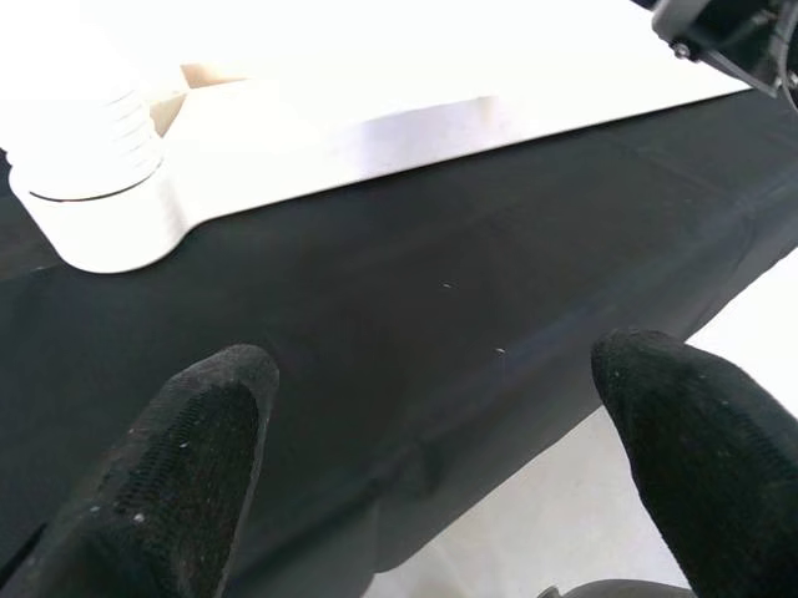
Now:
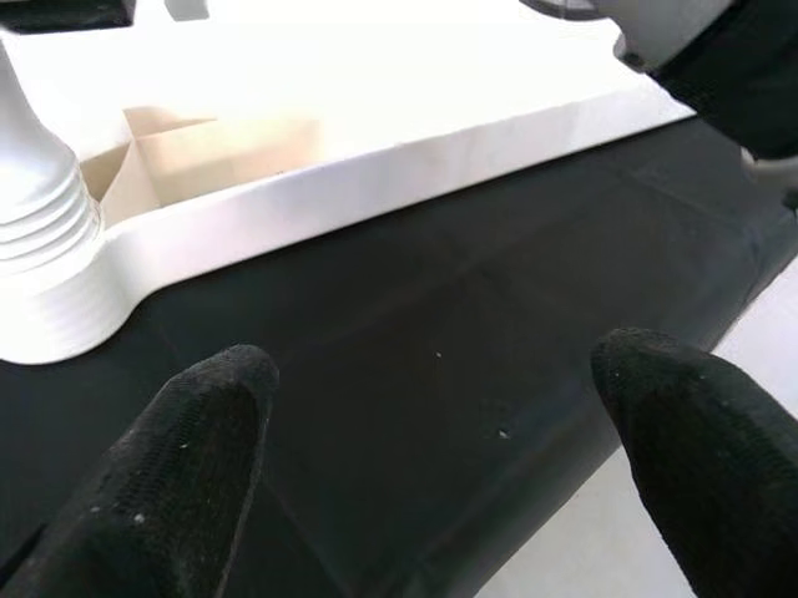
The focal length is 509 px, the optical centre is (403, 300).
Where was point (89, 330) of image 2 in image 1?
[147, 248]
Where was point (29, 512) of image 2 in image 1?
[100, 383]
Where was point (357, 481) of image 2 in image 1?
[370, 380]
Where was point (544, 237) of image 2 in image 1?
[548, 198]
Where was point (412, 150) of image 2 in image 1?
[431, 113]
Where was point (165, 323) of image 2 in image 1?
[210, 249]
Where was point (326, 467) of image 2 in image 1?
[344, 368]
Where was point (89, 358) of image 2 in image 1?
[144, 272]
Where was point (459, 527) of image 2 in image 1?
[456, 425]
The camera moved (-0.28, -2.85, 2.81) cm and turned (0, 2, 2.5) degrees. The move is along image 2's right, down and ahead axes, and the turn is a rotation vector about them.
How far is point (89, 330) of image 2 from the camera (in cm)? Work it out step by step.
In image 1: (147, 248)
Lens distortion: small
Corrected for the turn = (147, 248) rotated by (0, -2, -2.5) degrees = (122, 259)
Shift in y = 259 - 330 = -71 px
Pixels from centre = 259 - 300 = -41 px
Depth = (focal length × move down - pixels from centre × move ahead) / shift = (509 × (-2.85) - (-41) × 2.81) / (-71) = (-1450.65 - (-115.21)) / (-71) = -1335.44 / (-71) = 18.8 cm
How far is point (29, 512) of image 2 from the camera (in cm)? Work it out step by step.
In image 1: (100, 383)
Lens distortion: small
Corrected for the turn = (100, 383) rotated by (0, -2, -2.5) degrees = (79, 399)
Shift in y = 399 - 512 = -113 px
Pixels from centre = 399 - 300 = 99 px
Depth = (focal length × move down - pixels from centre × move ahead) / shift = (509 × (-2.85) - 99 × 2.81) / (-113) = (-1450.65 - 278.19) / (-113) = -1728.84 / (-113) = 15.3 cm
